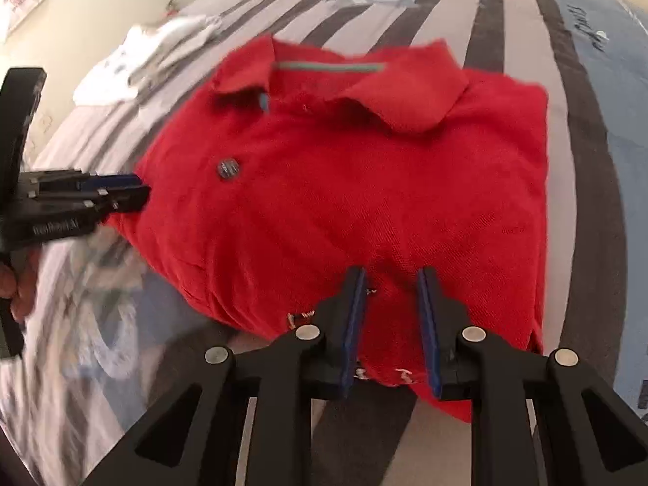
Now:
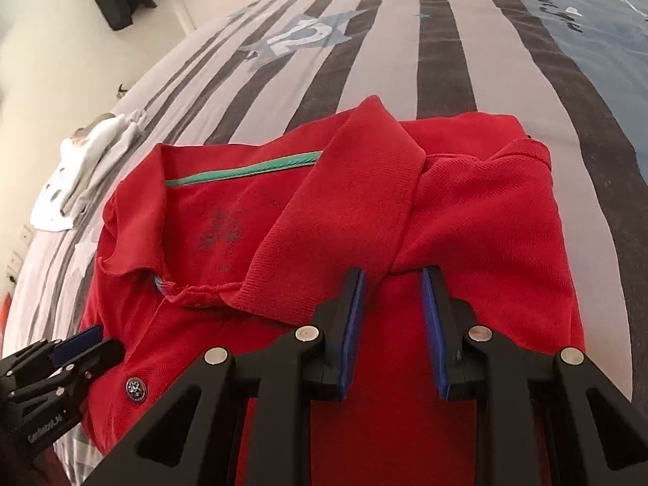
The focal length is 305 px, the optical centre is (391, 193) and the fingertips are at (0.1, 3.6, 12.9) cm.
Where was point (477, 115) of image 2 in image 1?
[504, 76]
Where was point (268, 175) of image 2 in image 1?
[354, 72]
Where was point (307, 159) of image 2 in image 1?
[385, 66]
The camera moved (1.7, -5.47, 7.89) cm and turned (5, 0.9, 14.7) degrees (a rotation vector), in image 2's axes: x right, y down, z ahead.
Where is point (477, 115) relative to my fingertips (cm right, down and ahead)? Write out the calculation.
Match in image 1: (504, 76)
Lens distortion: too large to triangulate
Estimated depth ~ 16.8 cm
Right of the camera ~ 5.0 cm
Down from the camera ~ -4.5 cm
From the fingertips = (right, down, depth) - fingertips = (5.0, -4.5, 16.8) - (0.1, 3.6, 12.9) = (4.9, -8.1, 3.9) cm
Between the fingers? no
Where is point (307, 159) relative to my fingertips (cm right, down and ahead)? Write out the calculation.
Match in image 1: (385, 66)
Lens distortion: too large to triangulate
Estimated depth ~ 16.0 cm
Right of the camera = (x - centre x) * depth / focal length = (307 - 391) * 16.0 / 305 = -4.4 cm
Down from the camera = (y - centre y) * depth / focal length = (159 - 193) * 16.0 / 305 = -1.8 cm
From the fingertips = (right, down, depth) - fingertips = (-4.4, -1.8, 16.0) - (0.1, 3.6, 12.9) = (-4.5, -5.4, 3.1) cm
Between the fingers? no
